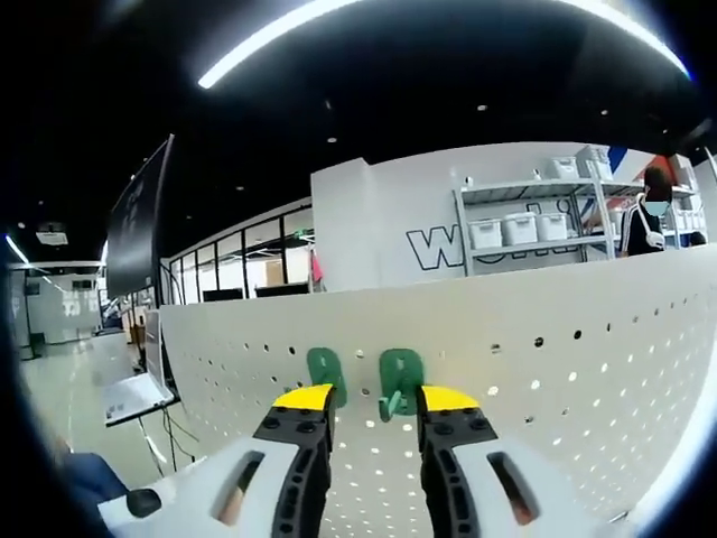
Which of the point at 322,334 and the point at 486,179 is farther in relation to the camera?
the point at 486,179

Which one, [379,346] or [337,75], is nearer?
[379,346]

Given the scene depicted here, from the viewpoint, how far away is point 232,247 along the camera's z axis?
160.27 inches

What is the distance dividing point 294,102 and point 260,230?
265.8 centimetres

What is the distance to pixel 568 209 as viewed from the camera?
1.941 meters

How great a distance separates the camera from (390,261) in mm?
2664

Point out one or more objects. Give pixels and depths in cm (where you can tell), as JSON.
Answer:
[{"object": "green hook", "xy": [398, 379], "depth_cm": 12.6}, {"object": "pegboard", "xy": [583, 370]}]

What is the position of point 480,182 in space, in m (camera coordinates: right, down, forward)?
(1.204, -1.044, 2.302)

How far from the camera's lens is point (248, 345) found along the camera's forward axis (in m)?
0.170

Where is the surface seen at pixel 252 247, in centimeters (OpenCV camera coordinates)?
(-219.9, -52.9, 396.2)

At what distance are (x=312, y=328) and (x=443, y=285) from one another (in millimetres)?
85

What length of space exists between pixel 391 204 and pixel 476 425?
107.89 inches

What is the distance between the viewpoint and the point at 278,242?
3.786m

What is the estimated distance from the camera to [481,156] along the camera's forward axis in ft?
7.484

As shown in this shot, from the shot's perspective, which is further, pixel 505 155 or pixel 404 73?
pixel 505 155

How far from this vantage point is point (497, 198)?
2.094 meters

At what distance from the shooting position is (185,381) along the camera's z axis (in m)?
0.232

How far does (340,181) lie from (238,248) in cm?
261.7
